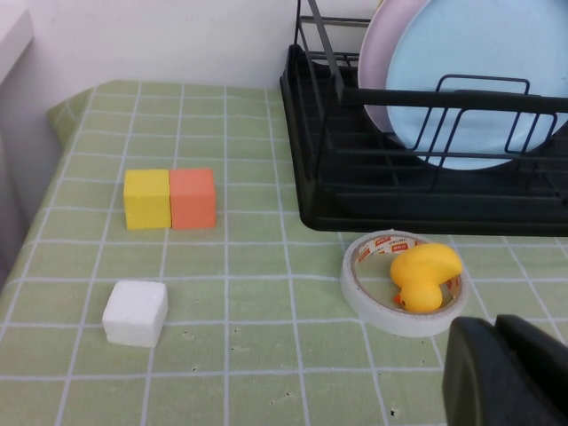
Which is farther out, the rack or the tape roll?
rack
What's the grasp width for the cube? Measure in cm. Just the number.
3.9
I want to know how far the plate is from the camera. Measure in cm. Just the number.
49.9
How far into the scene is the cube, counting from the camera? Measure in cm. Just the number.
35.1
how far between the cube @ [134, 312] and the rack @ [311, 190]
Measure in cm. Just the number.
18.6
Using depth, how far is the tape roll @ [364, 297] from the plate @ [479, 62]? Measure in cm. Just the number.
26.1
